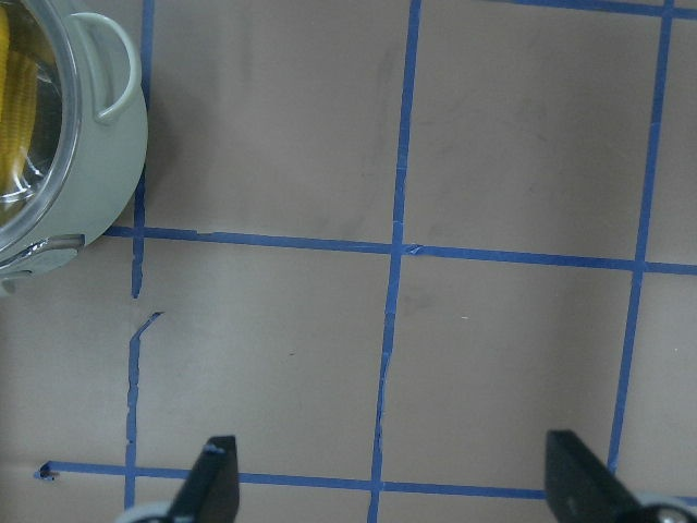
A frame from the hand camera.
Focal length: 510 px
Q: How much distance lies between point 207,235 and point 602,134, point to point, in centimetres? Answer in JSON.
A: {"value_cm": 38.7}
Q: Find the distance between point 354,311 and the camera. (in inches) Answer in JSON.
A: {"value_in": 19.4}
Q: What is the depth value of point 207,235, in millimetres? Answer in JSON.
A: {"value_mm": 483}
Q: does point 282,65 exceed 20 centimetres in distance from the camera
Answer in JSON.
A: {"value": true}
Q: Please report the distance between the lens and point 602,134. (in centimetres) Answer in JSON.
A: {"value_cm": 47.8}
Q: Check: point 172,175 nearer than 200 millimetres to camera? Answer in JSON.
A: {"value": false}
